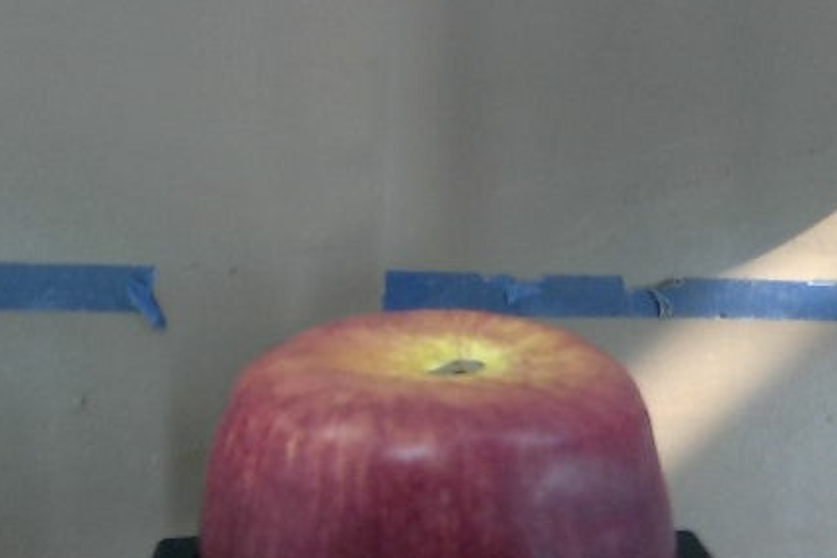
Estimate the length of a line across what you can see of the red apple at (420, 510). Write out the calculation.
Real span ≈ 7.2 cm
Edges: (203, 510), (668, 510)
Apparent span = 668 - 203 = 465 px
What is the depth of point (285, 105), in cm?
19.9
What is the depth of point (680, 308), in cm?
21.9
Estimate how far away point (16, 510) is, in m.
0.189
